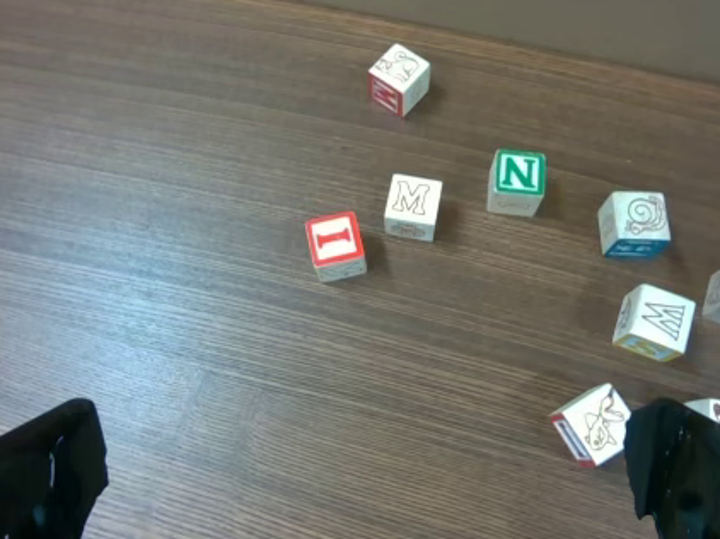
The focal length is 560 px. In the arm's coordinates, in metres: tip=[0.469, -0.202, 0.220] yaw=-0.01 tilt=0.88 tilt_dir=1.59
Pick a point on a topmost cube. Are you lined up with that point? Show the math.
Topmost cube: pixel (401, 69)
Spot straight below the gripper: (383, 465)
Offset right in the image ≈ 0.013 m
Offset up in the image ≈ 0.243 m
Image right, in the arm's axes = (cos(yaw), sin(yaw)) = (cos(-0.01), sin(-0.01)) = (1.000, -0.010)
Image up, in the arm's axes = (-sin(yaw), cos(yaw)) = (0.010, 1.000)
Move = offset right × image right + offset up × image up = 0.013 × (1.000, -0.010) + 0.243 × (0.010, 1.000) = (0.015, 0.243) m
Target = tip + move = (0.469, -0.202) + (0.015, 0.243) = (0.484, 0.041) m
Distance to move = √(0.015² + 0.243²) = 0.243 m
Lined up (within 0.02 m)? 0.243 ≥ 0.02, so no
